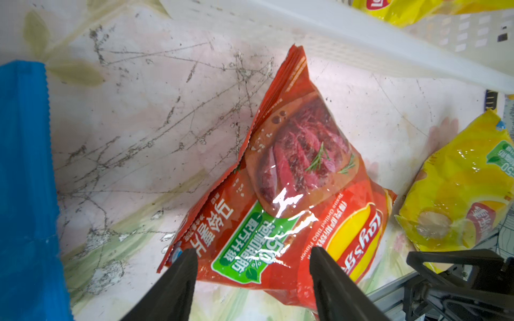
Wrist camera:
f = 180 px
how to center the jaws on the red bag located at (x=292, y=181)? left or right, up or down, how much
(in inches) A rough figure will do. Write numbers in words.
right: one inch / up: one inch
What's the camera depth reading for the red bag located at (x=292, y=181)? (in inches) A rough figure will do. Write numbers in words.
five inches
